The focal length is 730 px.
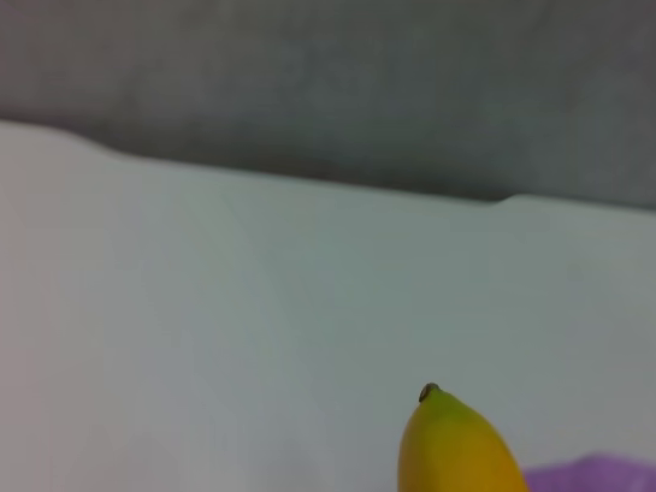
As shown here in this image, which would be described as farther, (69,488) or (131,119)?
(131,119)

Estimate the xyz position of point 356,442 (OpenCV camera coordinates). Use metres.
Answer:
(0.014, 0.095, 0.354)

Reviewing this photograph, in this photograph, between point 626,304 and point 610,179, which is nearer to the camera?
point 626,304

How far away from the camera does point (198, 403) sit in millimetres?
345

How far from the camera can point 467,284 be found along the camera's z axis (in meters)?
0.497

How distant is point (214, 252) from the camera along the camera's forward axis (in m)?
0.441

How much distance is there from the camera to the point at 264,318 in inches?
16.00

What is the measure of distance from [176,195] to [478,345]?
0.214 metres

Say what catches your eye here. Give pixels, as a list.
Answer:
- plate (630, 490)

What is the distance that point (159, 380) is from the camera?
1.146ft

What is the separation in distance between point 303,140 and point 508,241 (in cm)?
17.7

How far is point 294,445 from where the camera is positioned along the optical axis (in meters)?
0.341

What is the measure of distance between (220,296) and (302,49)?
21.0 centimetres

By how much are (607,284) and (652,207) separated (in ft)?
0.626

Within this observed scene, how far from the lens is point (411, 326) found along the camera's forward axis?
1.444 feet

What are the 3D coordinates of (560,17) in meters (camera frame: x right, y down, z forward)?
(0.173, -0.170, 0.553)

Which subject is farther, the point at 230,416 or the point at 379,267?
the point at 379,267

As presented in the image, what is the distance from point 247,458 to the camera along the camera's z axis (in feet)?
1.074
